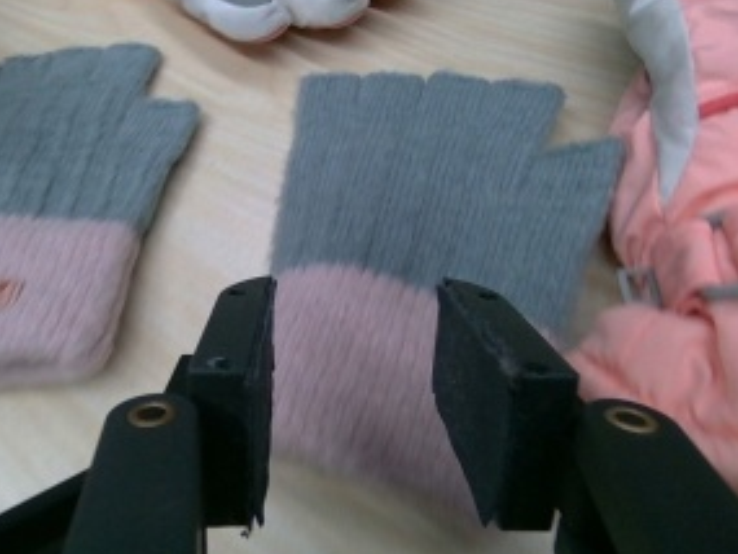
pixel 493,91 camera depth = 20.7 centimeters
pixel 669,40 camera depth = 16.5 centimeters
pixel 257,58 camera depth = 23.6 centimeters
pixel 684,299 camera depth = 13.4 centimeters
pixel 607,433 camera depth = 6.8 centimeters
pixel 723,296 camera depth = 12.8 centimeters
